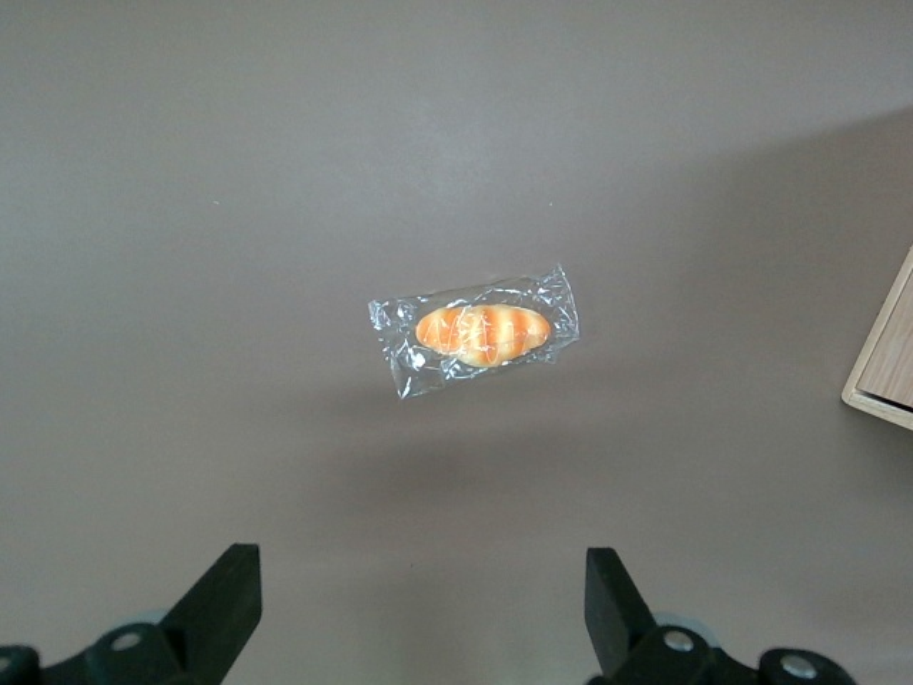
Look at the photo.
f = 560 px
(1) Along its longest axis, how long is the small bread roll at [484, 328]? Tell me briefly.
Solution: My estimate is 13.2cm.
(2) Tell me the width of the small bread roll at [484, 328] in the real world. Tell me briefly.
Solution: I'd estimate 6.1cm.
